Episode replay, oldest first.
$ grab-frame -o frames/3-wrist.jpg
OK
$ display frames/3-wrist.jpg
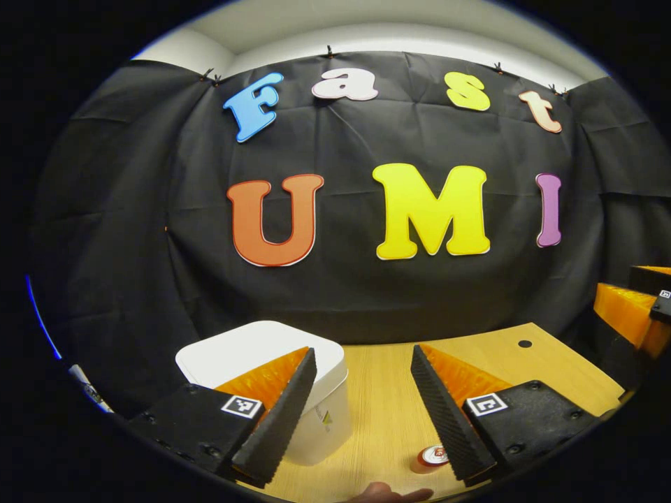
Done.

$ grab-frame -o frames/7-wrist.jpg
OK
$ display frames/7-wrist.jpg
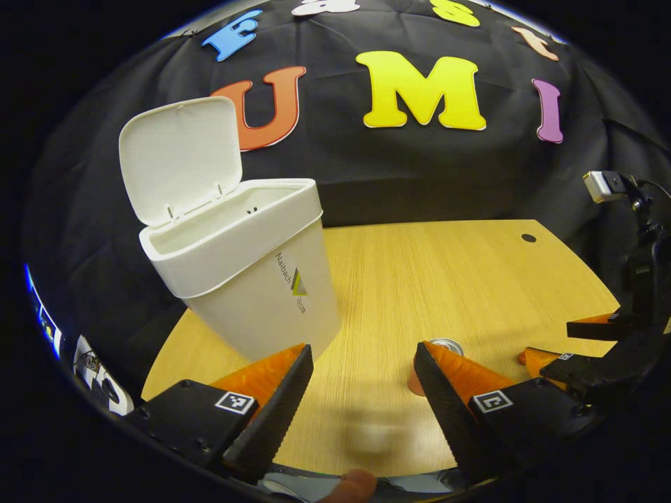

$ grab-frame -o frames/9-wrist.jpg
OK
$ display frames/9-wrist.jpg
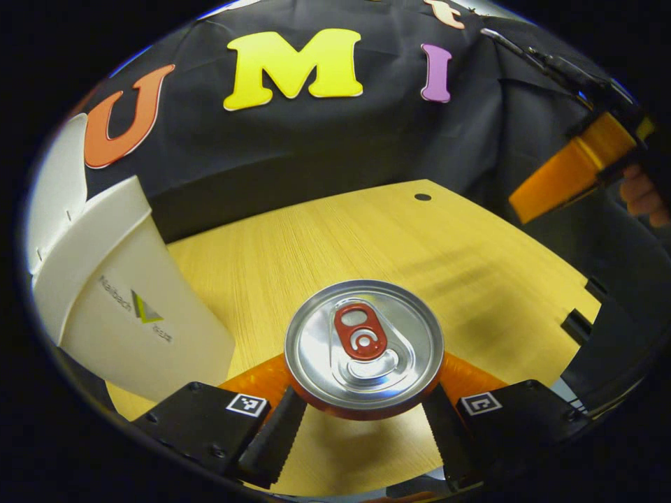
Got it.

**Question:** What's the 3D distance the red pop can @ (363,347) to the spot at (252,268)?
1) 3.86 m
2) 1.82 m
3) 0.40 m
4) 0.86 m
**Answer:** 3) 0.40 m

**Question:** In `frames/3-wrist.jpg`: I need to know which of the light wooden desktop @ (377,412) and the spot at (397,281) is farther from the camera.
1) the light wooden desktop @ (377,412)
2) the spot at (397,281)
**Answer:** 2) the spot at (397,281)

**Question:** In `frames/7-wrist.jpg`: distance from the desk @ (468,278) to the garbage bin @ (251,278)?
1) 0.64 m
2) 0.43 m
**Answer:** 2) 0.43 m

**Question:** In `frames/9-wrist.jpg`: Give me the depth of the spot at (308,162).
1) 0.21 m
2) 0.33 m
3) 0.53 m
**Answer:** 3) 0.53 m

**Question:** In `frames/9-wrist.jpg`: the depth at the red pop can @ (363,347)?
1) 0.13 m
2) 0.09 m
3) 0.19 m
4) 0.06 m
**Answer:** 2) 0.09 m

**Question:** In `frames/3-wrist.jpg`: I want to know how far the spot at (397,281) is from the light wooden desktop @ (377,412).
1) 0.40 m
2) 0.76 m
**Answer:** 1) 0.40 m

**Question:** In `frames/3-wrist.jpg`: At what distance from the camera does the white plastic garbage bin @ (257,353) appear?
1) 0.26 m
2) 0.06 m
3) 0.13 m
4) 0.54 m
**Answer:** 1) 0.26 m

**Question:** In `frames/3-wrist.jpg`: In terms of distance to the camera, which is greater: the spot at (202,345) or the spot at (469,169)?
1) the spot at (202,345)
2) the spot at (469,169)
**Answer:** 2) the spot at (469,169)

